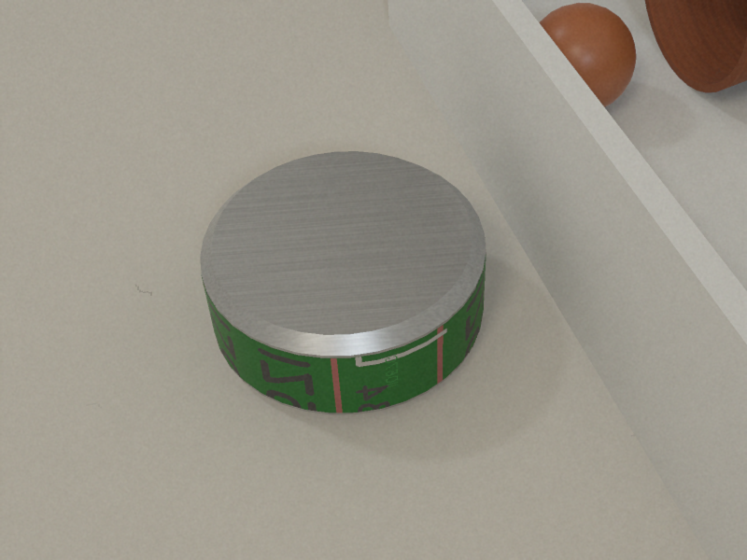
1. how far is point (x=444, y=137) from point (x=245, y=557) in real life
I need it in millimetres. Tell me briefly.
Between point (x=245, y=557) and point (x=444, y=137), the distance is 182 mm.
2. Estimate the real-world distance between point (x=453, y=196) and the can at (x=345, y=282). I need it in millimetres. Tell me briefly.
Measured in 3D, the distance from point (x=453, y=196) to the can at (x=345, y=282) is 47 mm.
3. Does point (x=245, y=557) or point (x=342, y=117) sit farther from the camera? Tell me briefly.
Of point (x=245, y=557) and point (x=342, y=117), the one sitting further away is point (x=342, y=117).
4. i need the depth for point (x=444, y=137)
I need it in millimetres. Tell me briefly.
In camera coordinates, point (x=444, y=137) has a depth of 404 mm.
5. What distance is the can at (x=345, y=282) from the camera at in millimetres? Tell me briefly.
Along the camera's viewing axis, the can at (x=345, y=282) is 308 mm out.
6. what is distance of point (x=718, y=201) to the camera
I need it in millimetres. Tell me briefly.
Relative to the camera, point (x=718, y=201) sits at a depth of 370 mm.
7. Tell me if point (x=429, y=350) is beyond 100 mm from the camera. (Y/N)
Y
